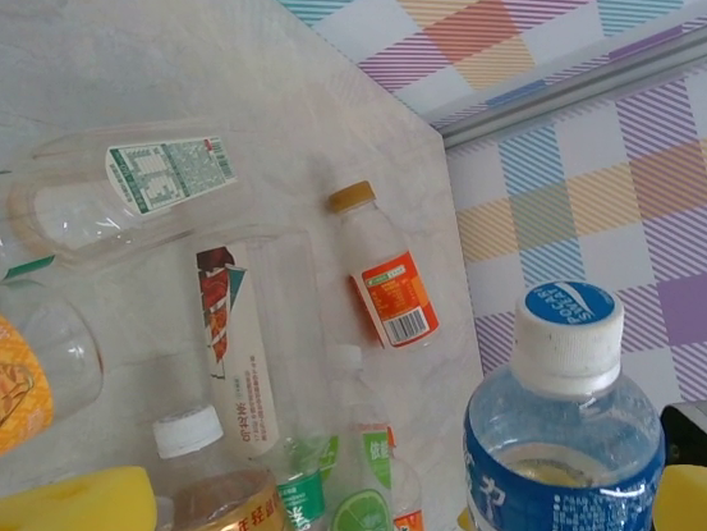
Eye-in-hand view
To grab the white cap at pixel x=567, y=337 from the side while staying clear of the orange-label bottle at pixel x=391, y=285, approach from its right or left side, camera's view? Right.
If a robot wrongly reported which side of the orange-label bottle at pixel x=391, y=285 the white cap at pixel x=567, y=337 is on, what did it report, right or left? Left.
